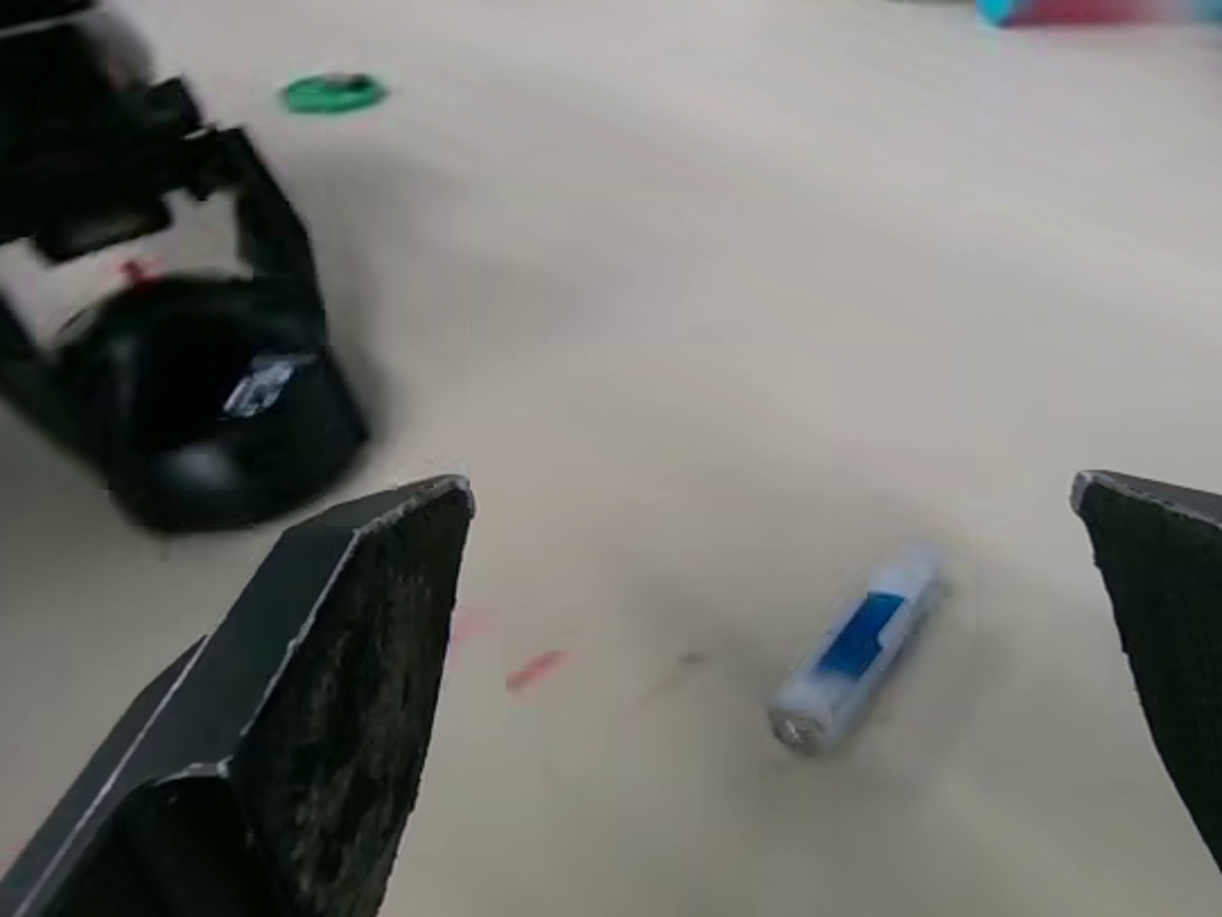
How much is the width of the blue-ended battery? In inches, please. Leave out the unit. -> 0.5
Which is the more faraway one, the green disc or the blue-ended battery? -> green disc
